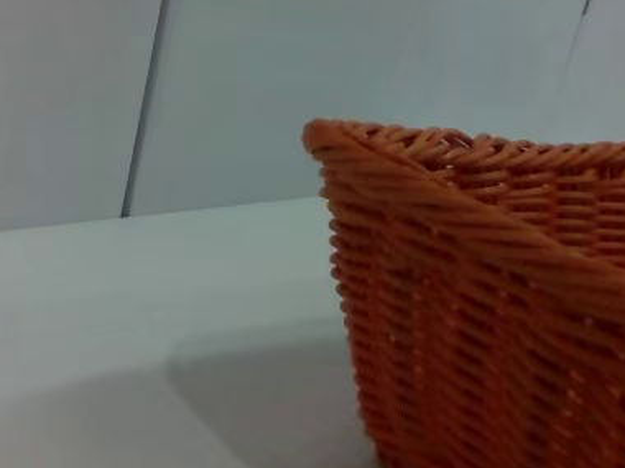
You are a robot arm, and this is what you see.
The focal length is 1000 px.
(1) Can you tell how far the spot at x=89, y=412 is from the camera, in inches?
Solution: Approximately 14.2in
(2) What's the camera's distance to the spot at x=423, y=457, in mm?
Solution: Approximately 344mm
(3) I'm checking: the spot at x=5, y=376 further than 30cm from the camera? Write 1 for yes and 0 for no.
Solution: 1
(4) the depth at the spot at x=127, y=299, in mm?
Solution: Approximately 451mm
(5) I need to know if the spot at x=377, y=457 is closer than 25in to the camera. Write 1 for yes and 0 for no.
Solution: 1
